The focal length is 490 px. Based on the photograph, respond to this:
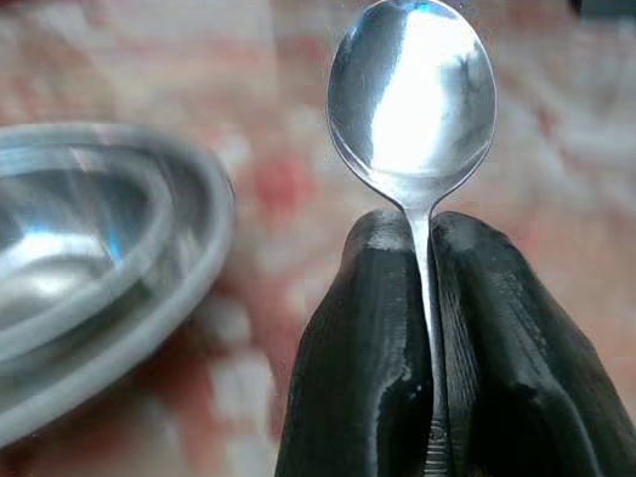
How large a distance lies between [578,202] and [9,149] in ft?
0.81

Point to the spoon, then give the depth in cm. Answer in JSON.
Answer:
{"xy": [412, 84], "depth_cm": 11.2}

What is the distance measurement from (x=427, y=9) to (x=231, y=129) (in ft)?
0.70

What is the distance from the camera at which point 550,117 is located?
1.032 ft

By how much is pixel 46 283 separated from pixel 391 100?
0.14m

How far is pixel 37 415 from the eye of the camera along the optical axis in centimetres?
11.4

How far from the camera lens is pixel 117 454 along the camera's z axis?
0.455ft

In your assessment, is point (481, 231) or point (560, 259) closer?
point (481, 231)

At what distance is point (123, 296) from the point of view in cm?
13.5

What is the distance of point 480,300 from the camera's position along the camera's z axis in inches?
2.53

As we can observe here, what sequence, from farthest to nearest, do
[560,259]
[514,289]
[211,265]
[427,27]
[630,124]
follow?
[630,124] → [560,259] → [211,265] → [427,27] → [514,289]

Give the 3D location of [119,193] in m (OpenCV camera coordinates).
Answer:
(-0.071, -0.016, 0.183)

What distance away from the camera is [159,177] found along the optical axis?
179mm

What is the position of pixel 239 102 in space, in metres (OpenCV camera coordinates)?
(-0.053, -0.093, 0.343)

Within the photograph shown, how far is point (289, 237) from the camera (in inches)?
8.61

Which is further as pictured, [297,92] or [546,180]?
[297,92]

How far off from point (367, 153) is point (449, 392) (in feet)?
0.20

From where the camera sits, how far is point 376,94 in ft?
0.37
